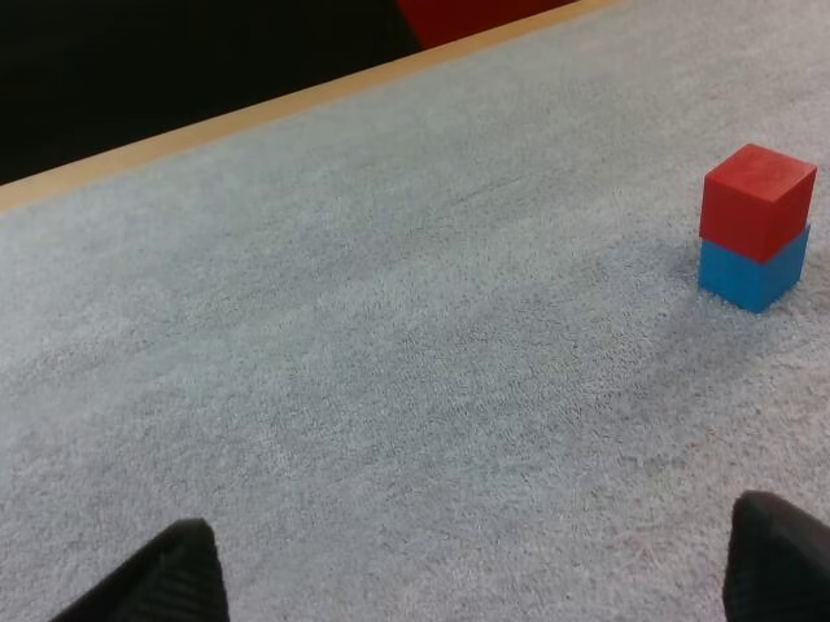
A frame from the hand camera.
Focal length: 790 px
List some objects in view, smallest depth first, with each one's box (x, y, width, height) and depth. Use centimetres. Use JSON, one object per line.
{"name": "red cube", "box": [700, 144, 117, 119], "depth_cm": 39.0}
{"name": "blue cube", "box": [699, 225, 110, 87], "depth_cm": 42.5}

